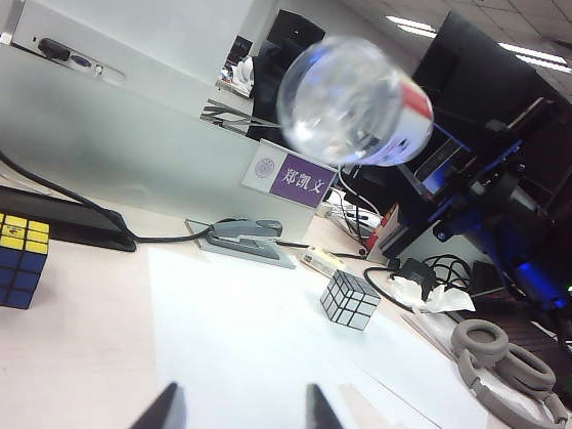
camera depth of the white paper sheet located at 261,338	549 millimetres
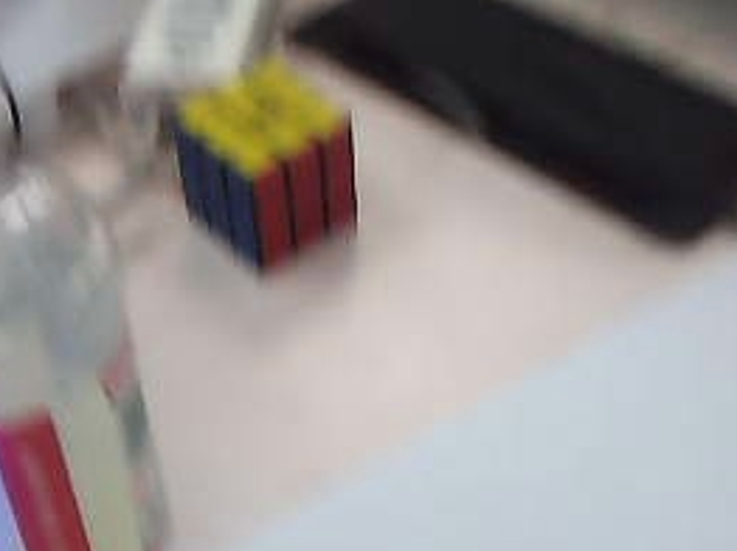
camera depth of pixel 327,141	556 millimetres
